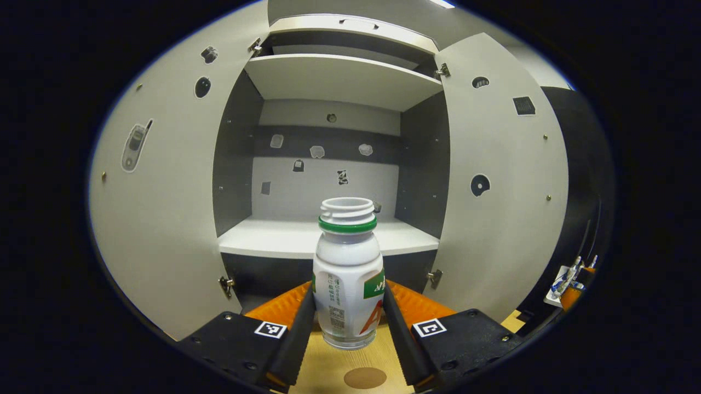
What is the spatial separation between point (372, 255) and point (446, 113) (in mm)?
413

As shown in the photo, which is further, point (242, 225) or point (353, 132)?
point (353, 132)

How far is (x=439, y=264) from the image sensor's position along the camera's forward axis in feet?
1.11

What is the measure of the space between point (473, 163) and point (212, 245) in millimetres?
501

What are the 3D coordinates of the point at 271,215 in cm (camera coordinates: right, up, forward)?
(-25.2, -6.3, 52.4)

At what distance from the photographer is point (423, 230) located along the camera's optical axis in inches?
17.39

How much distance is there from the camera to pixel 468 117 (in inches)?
10.04

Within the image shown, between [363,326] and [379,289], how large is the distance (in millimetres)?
47

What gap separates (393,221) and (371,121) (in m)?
0.39

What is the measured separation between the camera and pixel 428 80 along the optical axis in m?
0.31

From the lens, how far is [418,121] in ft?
1.49

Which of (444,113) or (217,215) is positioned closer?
(217,215)

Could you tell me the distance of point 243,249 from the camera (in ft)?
0.85

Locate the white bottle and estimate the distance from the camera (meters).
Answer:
(348, 273), 0.094 meters

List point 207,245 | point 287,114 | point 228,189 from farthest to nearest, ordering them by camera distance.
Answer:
point 287,114, point 228,189, point 207,245

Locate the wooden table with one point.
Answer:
(328,364)

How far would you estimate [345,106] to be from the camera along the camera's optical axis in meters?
0.51

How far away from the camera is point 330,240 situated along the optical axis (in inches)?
3.91

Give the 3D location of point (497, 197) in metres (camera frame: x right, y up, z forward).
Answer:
(0.242, 0.003, 0.212)
